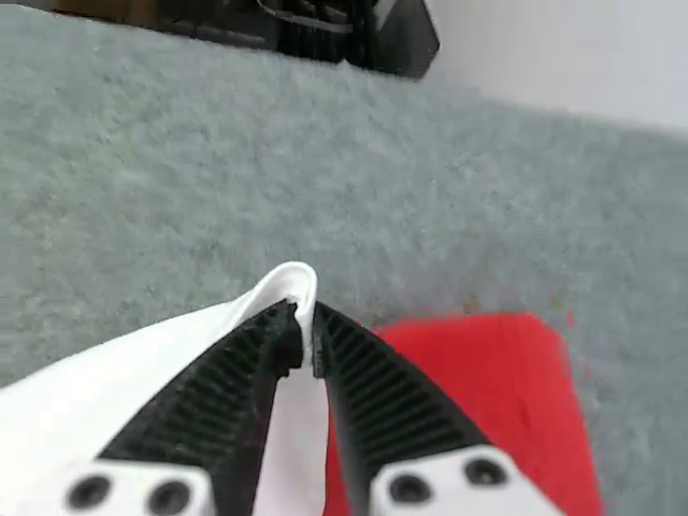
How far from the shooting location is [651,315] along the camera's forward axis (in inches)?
10.94

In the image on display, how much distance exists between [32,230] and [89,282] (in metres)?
0.035

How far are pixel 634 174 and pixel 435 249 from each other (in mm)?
175

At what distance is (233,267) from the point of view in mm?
227

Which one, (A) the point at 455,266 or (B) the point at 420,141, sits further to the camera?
(B) the point at 420,141

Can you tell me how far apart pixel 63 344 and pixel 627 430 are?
0.256 m

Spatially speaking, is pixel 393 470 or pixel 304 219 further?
pixel 304 219

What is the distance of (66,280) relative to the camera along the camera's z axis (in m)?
0.204

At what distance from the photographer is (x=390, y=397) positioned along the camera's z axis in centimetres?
10.0

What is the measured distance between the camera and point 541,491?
7.22 inches

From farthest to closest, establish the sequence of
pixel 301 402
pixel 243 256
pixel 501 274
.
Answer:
pixel 501 274 > pixel 243 256 > pixel 301 402

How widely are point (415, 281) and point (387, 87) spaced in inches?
5.45

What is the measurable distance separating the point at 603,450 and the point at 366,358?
0.588 feet

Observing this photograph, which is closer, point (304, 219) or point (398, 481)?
point (398, 481)

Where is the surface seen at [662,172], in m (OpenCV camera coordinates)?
(0.228, -0.056, 0.344)

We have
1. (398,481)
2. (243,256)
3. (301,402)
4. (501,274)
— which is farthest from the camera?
(501,274)

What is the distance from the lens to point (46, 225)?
214 mm

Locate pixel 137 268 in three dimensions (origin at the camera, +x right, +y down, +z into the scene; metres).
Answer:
(-0.088, 0.007, 0.214)

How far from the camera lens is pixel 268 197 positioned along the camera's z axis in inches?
9.88

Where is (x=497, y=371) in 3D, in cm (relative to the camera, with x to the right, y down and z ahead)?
(6.6, 5.0, 20.4)

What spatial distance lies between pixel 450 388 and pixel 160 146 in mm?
181

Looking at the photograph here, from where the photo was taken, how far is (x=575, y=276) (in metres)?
0.282

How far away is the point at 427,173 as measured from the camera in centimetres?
28.9
